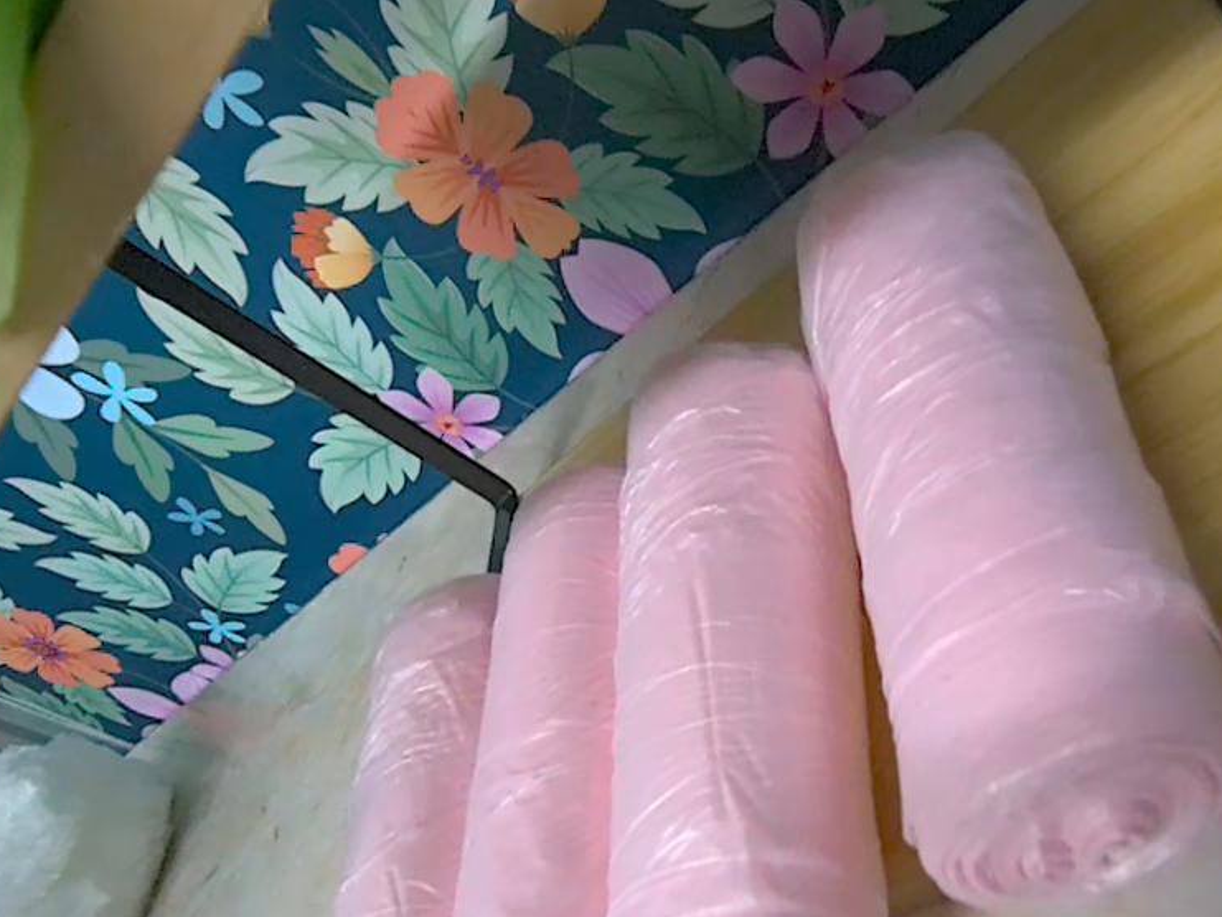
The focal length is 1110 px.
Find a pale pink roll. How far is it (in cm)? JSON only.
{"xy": [1074, 752], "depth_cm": 14.8}
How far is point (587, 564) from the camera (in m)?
0.258
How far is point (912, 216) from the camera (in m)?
0.212
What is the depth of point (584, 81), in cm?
39.8
